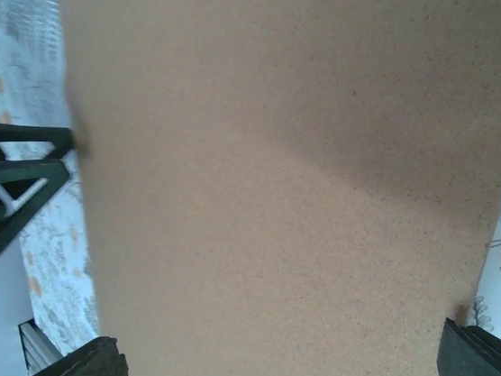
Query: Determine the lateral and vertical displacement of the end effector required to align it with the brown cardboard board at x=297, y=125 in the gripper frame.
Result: It's 0.6 cm right and 3.8 cm up.
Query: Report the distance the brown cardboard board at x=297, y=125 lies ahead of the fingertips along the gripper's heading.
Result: Around 9.1 cm forward.
